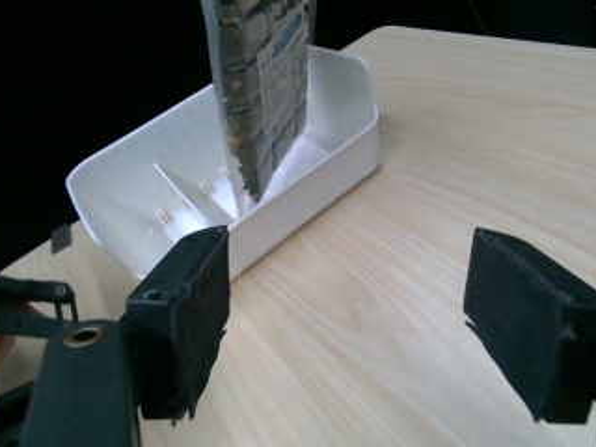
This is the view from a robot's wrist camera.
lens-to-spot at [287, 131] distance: 33.4 centimetres
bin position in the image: [323, 177]
